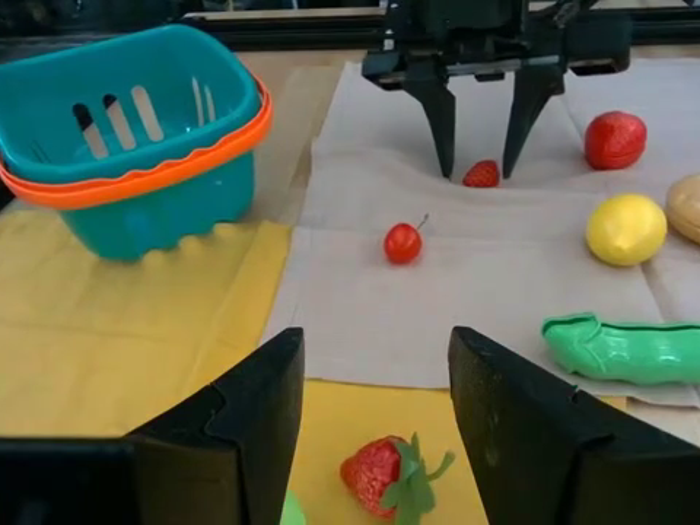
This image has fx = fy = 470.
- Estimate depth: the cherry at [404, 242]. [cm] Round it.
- The estimated depth of the cherry at [404, 242] from the camera is 30 centimetres.
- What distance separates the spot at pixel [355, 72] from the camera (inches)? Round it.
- Seen from the camera, the spot at pixel [355, 72] lies at a depth of 21 inches.
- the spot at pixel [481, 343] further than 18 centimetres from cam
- No.
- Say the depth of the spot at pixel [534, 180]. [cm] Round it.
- The camera is separated from the spot at pixel [534, 180] by 37 centimetres.
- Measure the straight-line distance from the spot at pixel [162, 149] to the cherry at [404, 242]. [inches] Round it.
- The Euclidean distance from the spot at pixel [162, 149] to the cherry at [404, 242] measures 6 inches.
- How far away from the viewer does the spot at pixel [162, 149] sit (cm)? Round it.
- The spot at pixel [162, 149] is at a depth of 26 centimetres.
